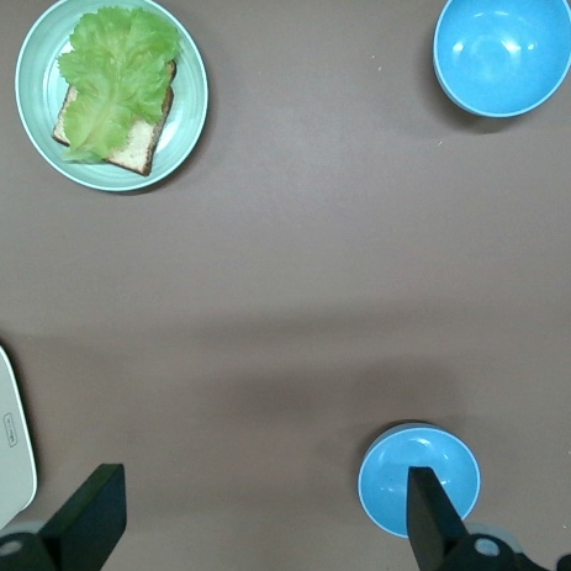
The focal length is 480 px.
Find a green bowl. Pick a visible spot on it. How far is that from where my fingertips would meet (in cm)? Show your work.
Where the fingertips would meet: pixel (268, 477), depth ≈ 16.4 cm
Green bowl: pixel (41, 88), depth ≈ 49.8 cm
Ahead = object depth − fingertip depth = 49.8 − 16.4 = 33.4 cm
Right of the fingertips ≈ -26.0 cm
Down from the fingertips ≈ -28.1 cm
Straight-line distance = √(ahead² + right² + down²) = √(33.4² + (-26.0)² + (-28.1)²) = 50.8 cm
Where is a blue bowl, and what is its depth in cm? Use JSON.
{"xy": [505, 47], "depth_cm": 48.8}
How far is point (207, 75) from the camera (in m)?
0.503
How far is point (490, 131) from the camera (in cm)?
50.8
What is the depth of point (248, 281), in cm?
53.8
